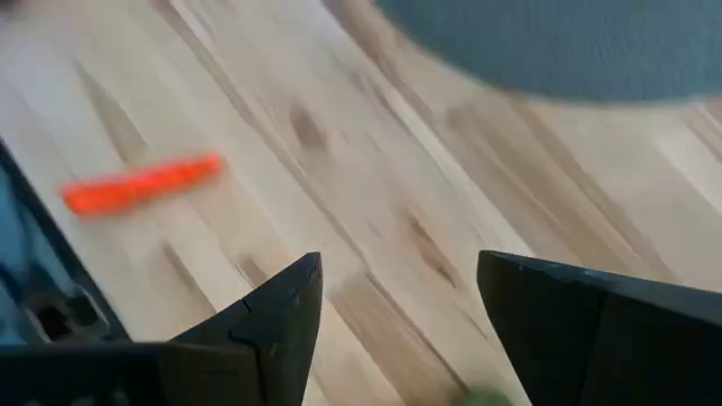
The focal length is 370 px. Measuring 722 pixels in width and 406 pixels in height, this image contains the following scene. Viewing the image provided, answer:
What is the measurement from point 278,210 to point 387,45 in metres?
0.139

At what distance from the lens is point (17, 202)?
35.0 cm

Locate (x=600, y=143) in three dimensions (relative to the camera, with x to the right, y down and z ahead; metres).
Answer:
(0.134, -0.035, 0.210)

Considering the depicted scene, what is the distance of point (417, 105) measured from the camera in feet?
0.783

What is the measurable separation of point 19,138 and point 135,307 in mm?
203

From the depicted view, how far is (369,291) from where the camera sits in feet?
0.841

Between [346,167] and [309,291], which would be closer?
[309,291]

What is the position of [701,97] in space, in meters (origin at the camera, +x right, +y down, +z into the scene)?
(0.178, -0.057, 0.195)

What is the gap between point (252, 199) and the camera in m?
0.279

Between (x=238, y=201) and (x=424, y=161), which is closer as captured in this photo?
(x=424, y=161)

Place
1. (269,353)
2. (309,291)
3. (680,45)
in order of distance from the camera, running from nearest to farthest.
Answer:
(269,353) → (309,291) → (680,45)

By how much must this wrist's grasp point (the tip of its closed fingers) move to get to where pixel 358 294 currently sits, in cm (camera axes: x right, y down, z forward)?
(-1.8, 4.5, 15.0)

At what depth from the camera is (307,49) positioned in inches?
10.16

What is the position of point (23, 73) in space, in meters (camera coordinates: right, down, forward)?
(-0.323, -0.122, 0.341)

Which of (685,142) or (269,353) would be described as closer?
(269,353)

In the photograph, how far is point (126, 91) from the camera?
1.007 ft

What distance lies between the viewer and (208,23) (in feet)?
0.919

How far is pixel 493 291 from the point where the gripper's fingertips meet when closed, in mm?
26

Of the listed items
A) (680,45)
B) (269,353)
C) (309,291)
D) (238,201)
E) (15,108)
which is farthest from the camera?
(15,108)

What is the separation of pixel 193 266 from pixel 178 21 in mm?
196

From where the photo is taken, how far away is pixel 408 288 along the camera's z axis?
0.248 metres

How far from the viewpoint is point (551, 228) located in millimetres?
220

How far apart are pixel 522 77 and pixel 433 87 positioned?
0.053 metres

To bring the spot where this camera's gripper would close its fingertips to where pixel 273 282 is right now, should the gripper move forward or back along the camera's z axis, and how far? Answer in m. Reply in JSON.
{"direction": "back", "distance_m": 0.026}

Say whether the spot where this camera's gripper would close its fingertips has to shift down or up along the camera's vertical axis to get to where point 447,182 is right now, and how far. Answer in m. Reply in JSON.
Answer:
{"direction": "up", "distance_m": 0.033}

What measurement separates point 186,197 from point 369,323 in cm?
17.7

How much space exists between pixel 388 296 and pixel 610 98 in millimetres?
180
